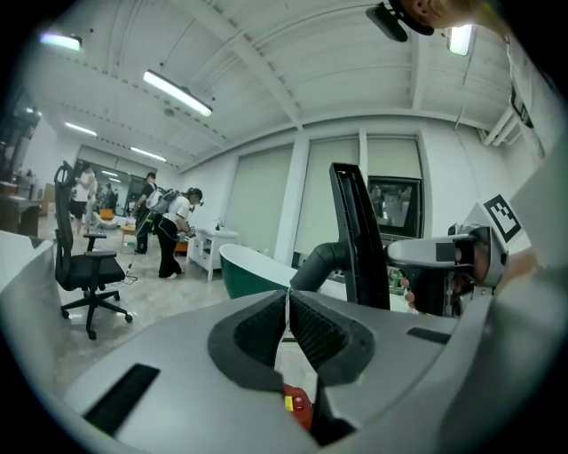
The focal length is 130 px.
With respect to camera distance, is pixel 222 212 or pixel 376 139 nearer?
pixel 376 139

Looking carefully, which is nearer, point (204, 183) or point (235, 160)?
point (235, 160)

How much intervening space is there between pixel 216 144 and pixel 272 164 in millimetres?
1538

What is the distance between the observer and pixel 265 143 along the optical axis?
233.0 cm

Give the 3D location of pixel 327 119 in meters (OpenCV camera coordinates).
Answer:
(0.607, -1.572, 1.652)

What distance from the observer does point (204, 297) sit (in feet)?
4.47

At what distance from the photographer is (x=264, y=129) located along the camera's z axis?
2176 mm

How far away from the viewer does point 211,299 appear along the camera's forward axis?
136.8cm

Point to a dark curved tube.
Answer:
(319,262)

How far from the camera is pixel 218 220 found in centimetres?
245.6

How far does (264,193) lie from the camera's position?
2.31 metres

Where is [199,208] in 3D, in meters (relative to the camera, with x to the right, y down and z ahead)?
(-2.222, -0.403, 3.072)

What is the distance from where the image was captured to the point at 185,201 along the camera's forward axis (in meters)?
1.52

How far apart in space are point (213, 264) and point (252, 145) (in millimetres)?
2376

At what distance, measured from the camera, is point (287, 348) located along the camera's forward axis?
2.899ft

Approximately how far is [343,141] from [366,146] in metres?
0.43

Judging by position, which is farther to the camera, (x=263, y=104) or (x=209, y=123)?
(x=209, y=123)

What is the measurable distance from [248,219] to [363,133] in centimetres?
227.9
